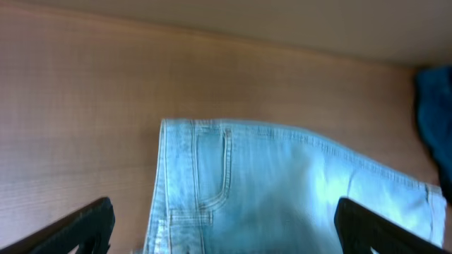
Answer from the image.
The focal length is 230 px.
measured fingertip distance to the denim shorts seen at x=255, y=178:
10 in.
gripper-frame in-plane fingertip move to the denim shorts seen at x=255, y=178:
Right: 2 in and down: 6 in.
